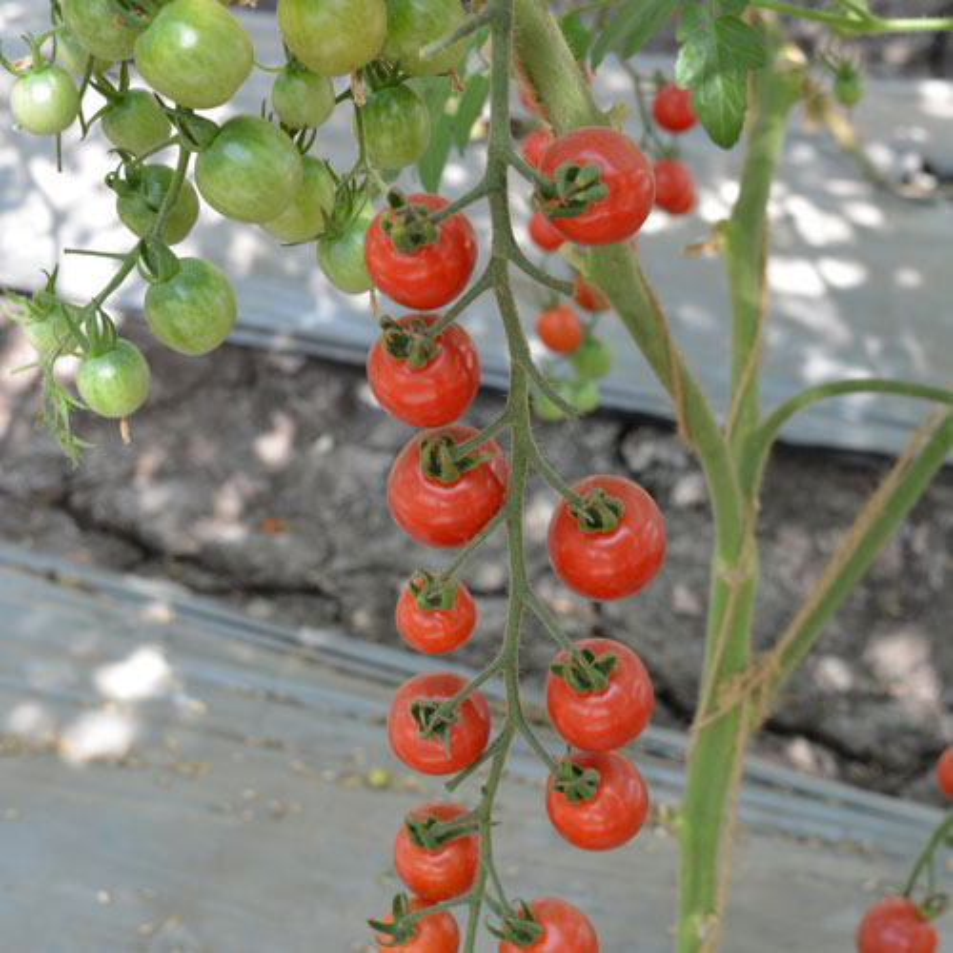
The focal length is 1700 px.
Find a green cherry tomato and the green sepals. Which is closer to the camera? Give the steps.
Green cherry tomato: at (248, 170), depth ≈ 37.7 cm
Green sepals: at (586, 669), depth ≈ 42.9 cm
Depths: 37.7 < 42.9
Closer to the camera: green cherry tomato
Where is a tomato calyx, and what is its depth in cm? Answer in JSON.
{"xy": [408, 225], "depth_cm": 37.1}
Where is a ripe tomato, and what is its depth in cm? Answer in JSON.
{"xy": [608, 547], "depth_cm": 41.8}
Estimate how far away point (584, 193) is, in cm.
36.7
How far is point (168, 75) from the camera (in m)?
0.360
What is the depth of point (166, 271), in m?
0.401
